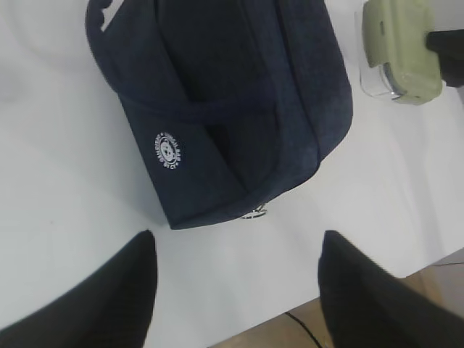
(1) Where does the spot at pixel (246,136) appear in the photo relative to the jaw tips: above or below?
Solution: above
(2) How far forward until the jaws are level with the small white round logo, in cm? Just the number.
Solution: 10.4
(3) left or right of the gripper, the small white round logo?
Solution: left
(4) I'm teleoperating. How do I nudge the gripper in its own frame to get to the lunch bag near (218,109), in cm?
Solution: left by 1.0, up by 3.9, forward by 5.8
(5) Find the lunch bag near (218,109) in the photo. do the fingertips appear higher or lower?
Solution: lower
